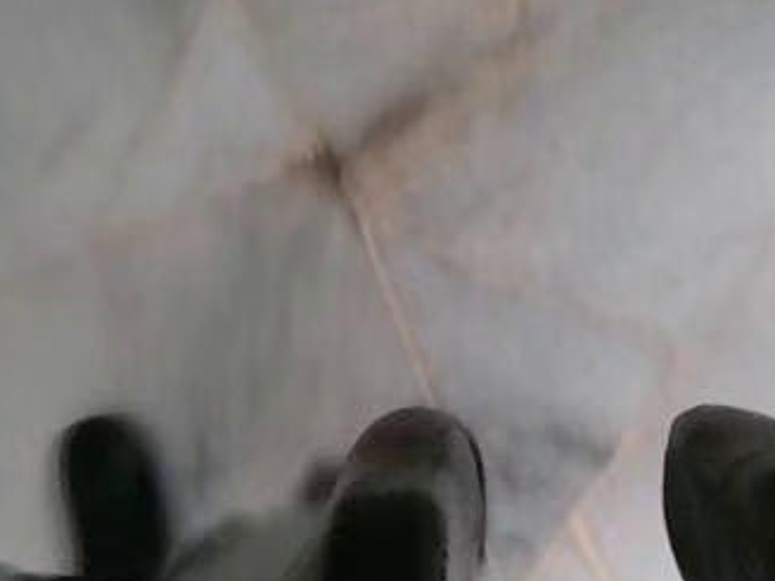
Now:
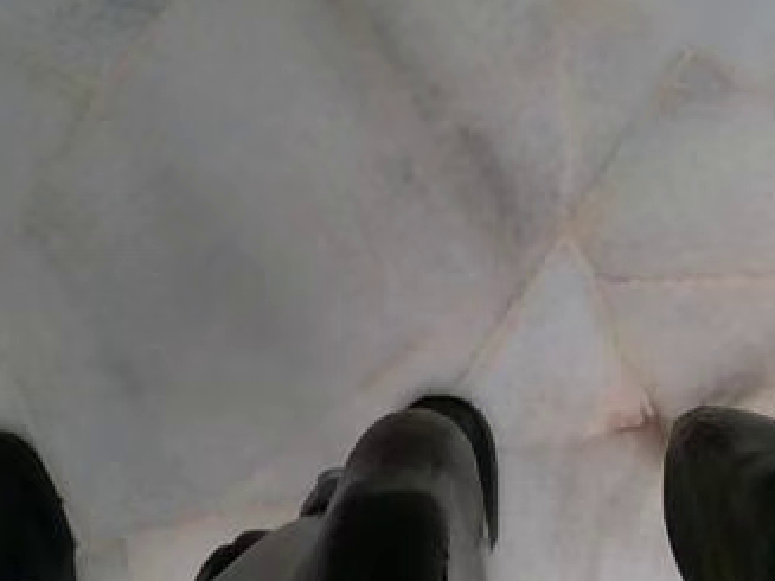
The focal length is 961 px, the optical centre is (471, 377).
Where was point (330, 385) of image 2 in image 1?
[16, 169]
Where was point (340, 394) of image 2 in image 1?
[26, 177]
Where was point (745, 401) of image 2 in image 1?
[413, 124]
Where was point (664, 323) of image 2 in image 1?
[324, 59]
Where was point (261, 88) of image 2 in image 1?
out of view
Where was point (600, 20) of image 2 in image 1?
out of view
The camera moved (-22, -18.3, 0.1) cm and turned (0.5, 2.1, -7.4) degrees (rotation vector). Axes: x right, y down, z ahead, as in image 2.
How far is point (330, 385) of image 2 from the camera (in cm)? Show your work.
Same point in image 1: (16, 169)
Lens distortion: small
With the camera's turn undone = (16, 169) rotated by (-0.5, -2.1, 7.4) degrees = (4, 114)
Shift in x = 4 − 330 = -326 px
Pixels from centre = 4 − 471 = -467 px
Depth = (focal length × move right − pixels from centre × move ahead) ÷ shift = (961 × (-22) − (-467) × 0.1) ÷ (-326) = (-21142 − (-46.7)) ÷ (-326) = -21095.3 ÷ (-326) = 64.7 cm
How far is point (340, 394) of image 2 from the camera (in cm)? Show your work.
Same point in image 1: (26, 177)
Lens distortion: small
With the camera's turn undone = (26, 177) rotated by (-0.5, -2.1, 7.4) degrees = (13, 124)
Shift in x = 13 − 340 = -327 px
Pixels from centre = 13 − 471 = -458 px
Depth = (focal length × move right − pixels from centre × move ahead) ÷ shift = (961 × (-22) − (-458) × 0.1) ÷ (-327) = (-21142 − (-45.8)) ÷ (-327) = -21096.2 ÷ (-327) = 64.5 cm
